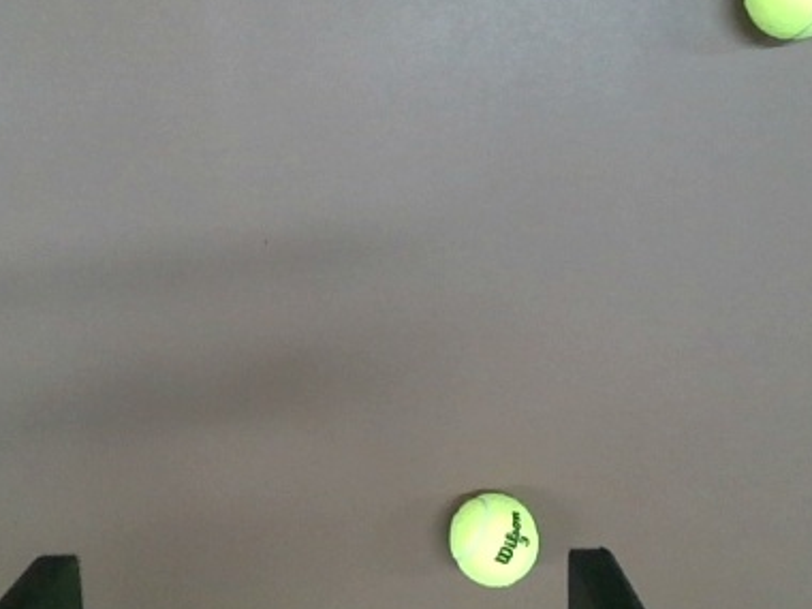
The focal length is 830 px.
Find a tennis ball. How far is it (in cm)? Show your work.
Location: (494, 539)
Edges: (493, 492), (493, 588)
Size in the image = 588 − 492 = 96 px
Physical size ≈ 7.1 cm
Depth = focal length × physical size ÷ size in the image = 830 × 7.1 ÷ 96 = 61.4 cm
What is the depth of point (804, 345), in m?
0.641
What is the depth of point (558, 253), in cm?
62.9
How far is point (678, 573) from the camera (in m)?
0.682
